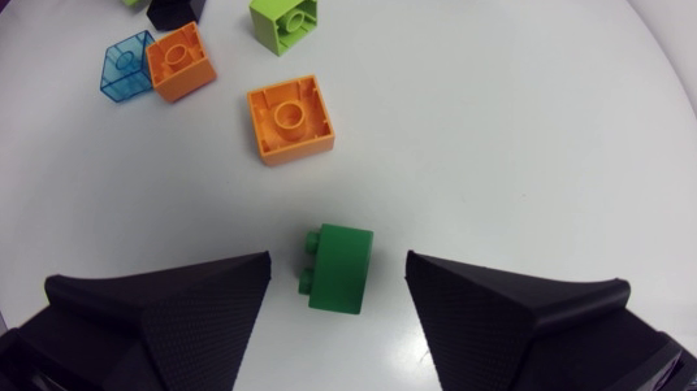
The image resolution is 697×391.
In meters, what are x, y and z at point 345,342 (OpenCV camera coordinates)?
(-0.001, 0.070, 0.129)

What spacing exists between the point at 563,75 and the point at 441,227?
0.16 m

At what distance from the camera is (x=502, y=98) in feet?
0.52

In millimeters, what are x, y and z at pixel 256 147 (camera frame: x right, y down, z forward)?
(-45, -23, 139)

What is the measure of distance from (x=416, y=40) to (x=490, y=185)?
9.6 centimetres

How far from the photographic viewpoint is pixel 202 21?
14.8 centimetres

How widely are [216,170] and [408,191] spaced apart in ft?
0.31

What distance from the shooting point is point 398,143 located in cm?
14.7

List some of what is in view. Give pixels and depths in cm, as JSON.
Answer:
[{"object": "dark green brick", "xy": [338, 269], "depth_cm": 10.4}]

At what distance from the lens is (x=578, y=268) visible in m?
0.15

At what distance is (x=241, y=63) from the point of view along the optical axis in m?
0.15

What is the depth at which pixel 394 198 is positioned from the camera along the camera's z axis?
0.14 meters

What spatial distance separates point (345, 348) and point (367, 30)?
0.17m

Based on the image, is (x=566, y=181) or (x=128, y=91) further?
(x=566, y=181)

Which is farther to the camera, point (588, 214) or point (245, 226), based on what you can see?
point (588, 214)

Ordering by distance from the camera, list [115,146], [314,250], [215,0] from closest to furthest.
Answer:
[314,250] → [115,146] → [215,0]

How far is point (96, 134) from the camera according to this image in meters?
0.13

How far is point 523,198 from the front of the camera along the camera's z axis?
15.0cm
